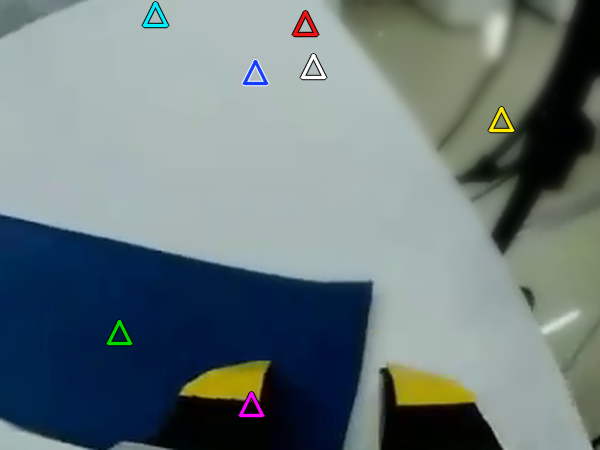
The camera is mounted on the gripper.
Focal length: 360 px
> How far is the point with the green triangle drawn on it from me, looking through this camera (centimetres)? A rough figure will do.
14
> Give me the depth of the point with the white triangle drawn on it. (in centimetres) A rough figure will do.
27
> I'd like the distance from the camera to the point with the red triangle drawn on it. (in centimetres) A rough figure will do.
34
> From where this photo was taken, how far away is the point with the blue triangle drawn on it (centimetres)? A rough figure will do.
27
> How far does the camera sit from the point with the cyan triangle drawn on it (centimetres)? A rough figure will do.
44
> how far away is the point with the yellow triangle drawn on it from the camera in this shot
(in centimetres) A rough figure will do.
148
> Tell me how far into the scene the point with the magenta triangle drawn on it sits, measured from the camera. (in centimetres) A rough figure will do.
8
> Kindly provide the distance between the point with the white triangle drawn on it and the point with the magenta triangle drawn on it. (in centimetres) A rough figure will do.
26
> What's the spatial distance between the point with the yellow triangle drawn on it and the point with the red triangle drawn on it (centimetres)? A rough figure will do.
151
